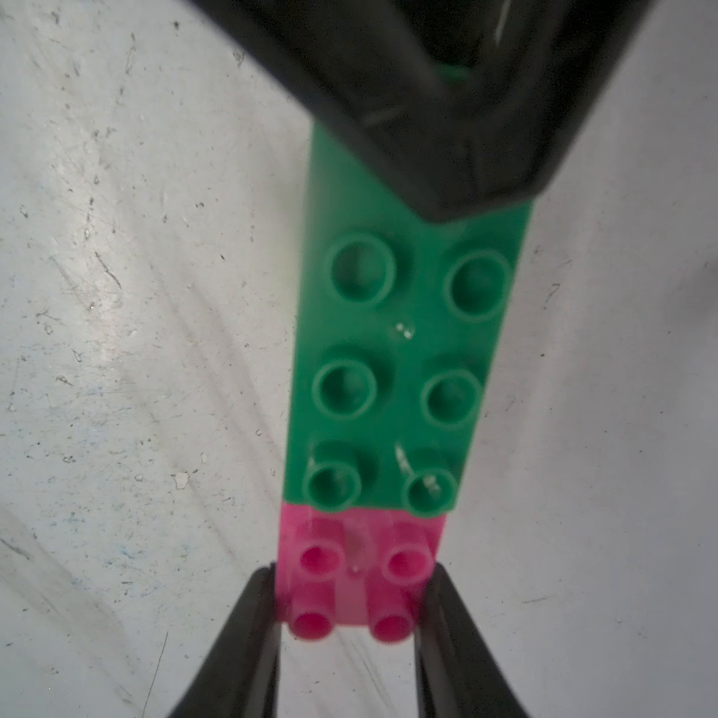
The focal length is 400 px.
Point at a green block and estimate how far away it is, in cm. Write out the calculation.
Location: (407, 282)
Edges: (298, 313), (491, 362)
Apparent size = √((491 − 298)² + (362 − 313)²) = 199 px
Actual size ≈ 3.1 cm
Depth = focal length × actual size / apparent size = 400 × 3.1 / 199 = 6.2 cm
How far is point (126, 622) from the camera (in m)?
0.213
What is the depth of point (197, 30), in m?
0.125
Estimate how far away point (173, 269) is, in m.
0.151
